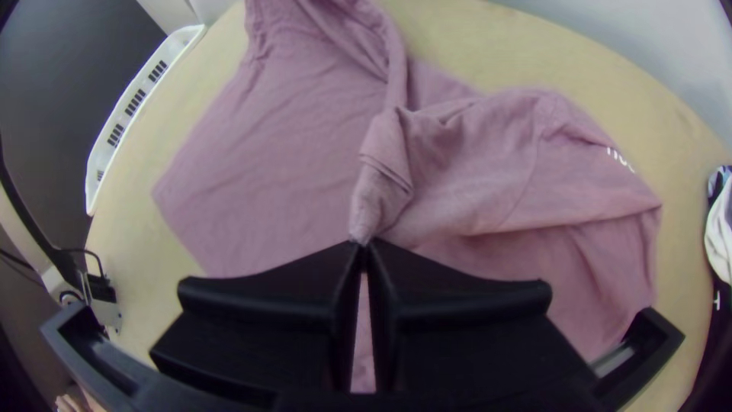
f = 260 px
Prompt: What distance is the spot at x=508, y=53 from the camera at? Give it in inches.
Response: It's 8.9 inches away.

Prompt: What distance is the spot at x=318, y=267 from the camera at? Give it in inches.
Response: It's 2.4 inches away.

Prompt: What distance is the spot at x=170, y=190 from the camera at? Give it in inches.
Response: It's 10.8 inches away.

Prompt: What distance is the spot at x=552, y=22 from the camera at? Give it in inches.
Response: It's 9.2 inches away.

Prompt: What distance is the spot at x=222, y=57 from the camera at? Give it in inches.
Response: It's 14.5 inches away.

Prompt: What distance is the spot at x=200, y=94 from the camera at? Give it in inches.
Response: It's 13.4 inches away.

